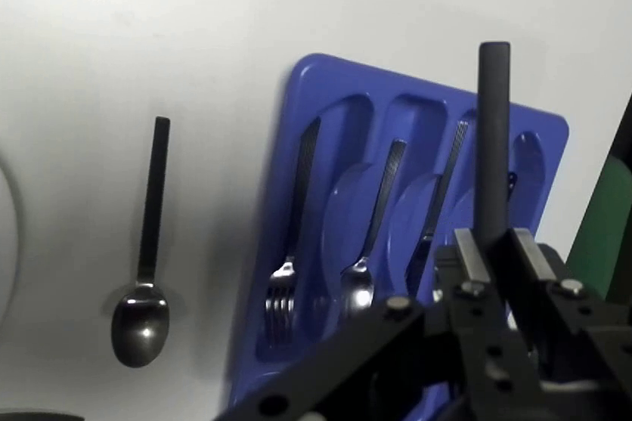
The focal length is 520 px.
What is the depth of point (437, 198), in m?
0.501
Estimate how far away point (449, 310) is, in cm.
11.5
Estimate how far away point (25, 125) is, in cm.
32.9
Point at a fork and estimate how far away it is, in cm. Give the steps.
Pixel: (494, 136)
Edges: (491, 247), (492, 42)
Span in the image = sqrt((492 - 491)**2 + (247 - 42)**2) = 205 px
Actual span ~ 6.3 cm
Depth = focal length * actual span / span in the image = 520 * 6.3 / 205 = 16.0 cm
